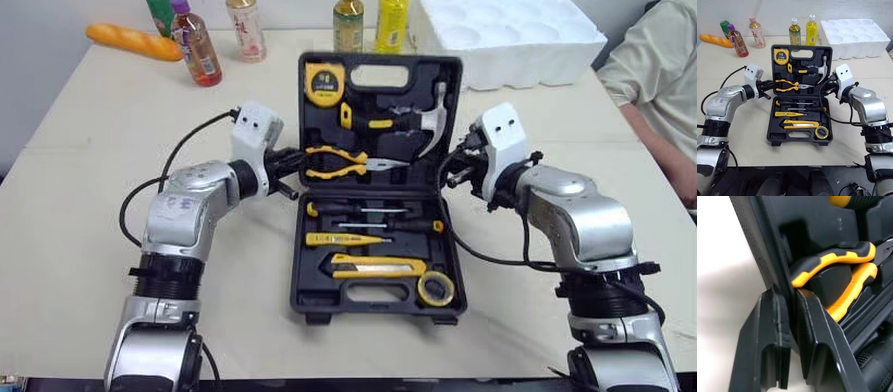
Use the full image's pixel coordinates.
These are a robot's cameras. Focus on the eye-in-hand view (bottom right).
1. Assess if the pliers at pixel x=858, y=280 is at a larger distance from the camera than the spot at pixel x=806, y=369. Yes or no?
yes
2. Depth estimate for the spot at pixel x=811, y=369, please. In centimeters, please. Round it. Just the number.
7
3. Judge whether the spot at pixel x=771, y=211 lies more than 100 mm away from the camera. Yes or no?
no
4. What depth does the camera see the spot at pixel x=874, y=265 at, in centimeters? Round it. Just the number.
14
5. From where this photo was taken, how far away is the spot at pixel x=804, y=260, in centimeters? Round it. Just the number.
9
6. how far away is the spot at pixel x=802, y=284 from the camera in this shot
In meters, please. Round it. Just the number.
0.09
